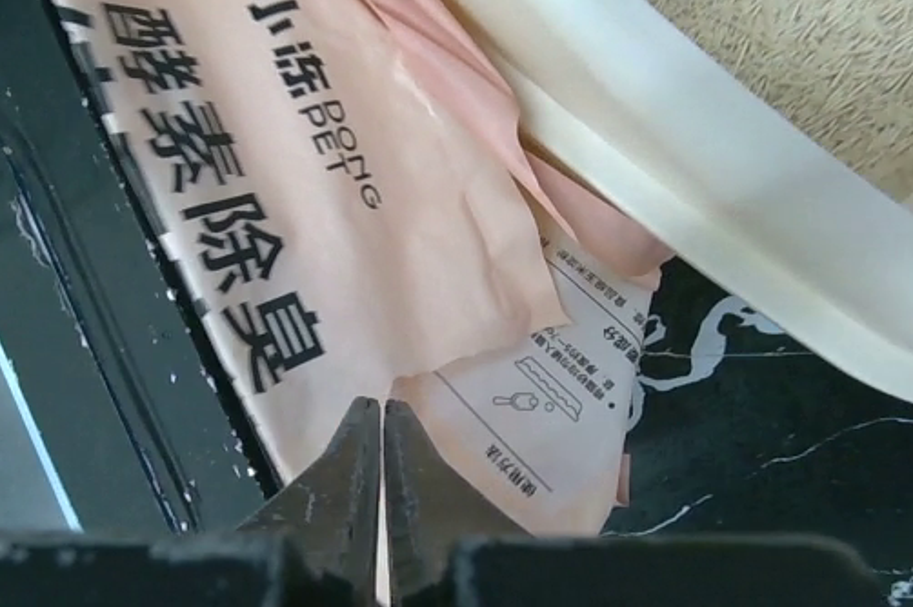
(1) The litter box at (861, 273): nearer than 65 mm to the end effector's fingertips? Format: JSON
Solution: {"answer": false}
